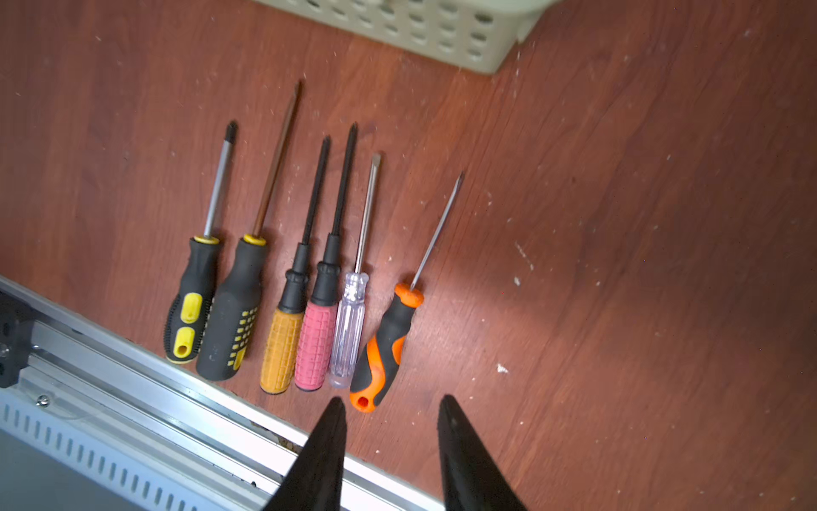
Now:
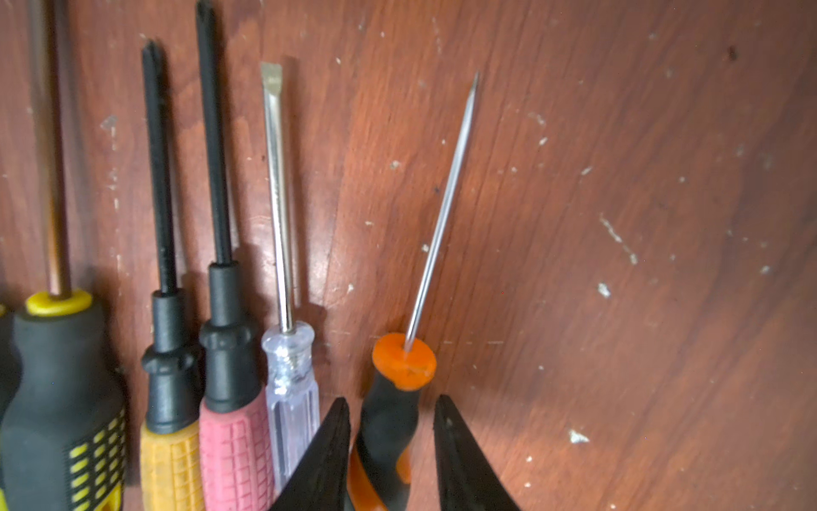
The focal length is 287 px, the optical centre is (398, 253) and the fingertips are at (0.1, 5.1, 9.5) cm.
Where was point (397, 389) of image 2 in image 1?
[403, 304]
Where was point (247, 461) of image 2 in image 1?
[325, 335]
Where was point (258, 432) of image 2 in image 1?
[332, 323]
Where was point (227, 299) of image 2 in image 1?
[332, 251]
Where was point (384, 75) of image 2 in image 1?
[422, 164]
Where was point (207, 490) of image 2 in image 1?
[302, 346]
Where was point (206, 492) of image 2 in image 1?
[301, 348]
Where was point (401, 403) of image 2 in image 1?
[404, 311]
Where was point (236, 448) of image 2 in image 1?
[322, 326]
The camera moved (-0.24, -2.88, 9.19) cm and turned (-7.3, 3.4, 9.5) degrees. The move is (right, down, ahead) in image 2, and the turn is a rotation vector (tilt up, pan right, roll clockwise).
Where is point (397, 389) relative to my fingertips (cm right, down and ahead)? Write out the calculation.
In image 1: (403, 304)
Lens distortion: small
Corrected for the turn = (403, 304) rotated by (7.3, -3.4, -9.5) degrees = (391, 267)
Parallax in y = 267 − 389 = -122 px
Pixels from centre = 267 − 253 = 14 px
Depth = (focal length × move down − pixels from centre × move ahead) / parallax = (287 × (-2.88) − 14 × 9.19) / (-122) = (-826.56 − 128.66) / (-122) = -955.22 / (-122) = 7.8 cm
Right of the camera ≈ 0.0 cm
Down from the camera ≈ 3.5 cm
Offset = (right, down, depth) − fingertips = (0.0, 3.5, 7.8) − (0.1, 5.1, 9.5) = (-0.1, -1.6, -1.7) cm
Is that point where the fingertips would close? no
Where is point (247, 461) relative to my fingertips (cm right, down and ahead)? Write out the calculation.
In image 1: (325, 335)
Lens distortion: small
Corrected for the turn = (325, 335) rotated by (7.3, -3.4, -9.5) degrees = (321, 310)
Parallax in y = 310 − 461 = -151 px
Pixels from centre = 310 − 253 = 57 px
Depth = (focal length × move down − pixels from centre × move ahead) / parallax = (287 × (-2.88) − 57 × 9.19) / (-151) = (-826.56 − 523.83) / (-151) = -1350.39 / (-151) = 8.9 cm
Right of the camera ≈ -4.7 cm
Down from the camera ≈ 6.1 cm
Offset = (right, down, depth) − fingertips = (-4.7, 6.1, 8.9) − (0.1, 5.1, 9.5) = (-4.8, 1.0, -0.6) cm
Is that point where the fingertips would close? maybe
